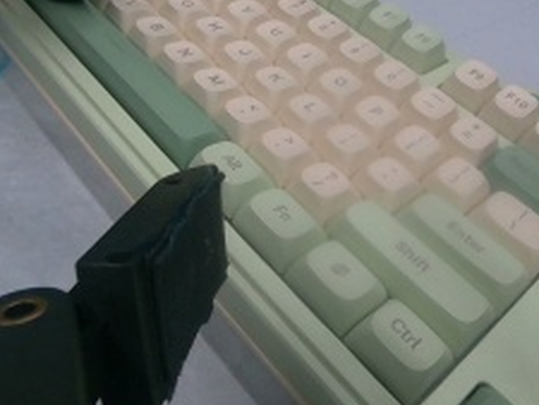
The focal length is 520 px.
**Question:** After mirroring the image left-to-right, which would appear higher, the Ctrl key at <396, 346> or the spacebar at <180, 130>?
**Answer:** the spacebar

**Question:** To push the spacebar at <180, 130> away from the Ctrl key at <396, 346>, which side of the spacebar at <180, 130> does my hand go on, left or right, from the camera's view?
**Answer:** right

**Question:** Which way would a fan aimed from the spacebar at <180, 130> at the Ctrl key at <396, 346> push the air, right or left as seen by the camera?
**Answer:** right

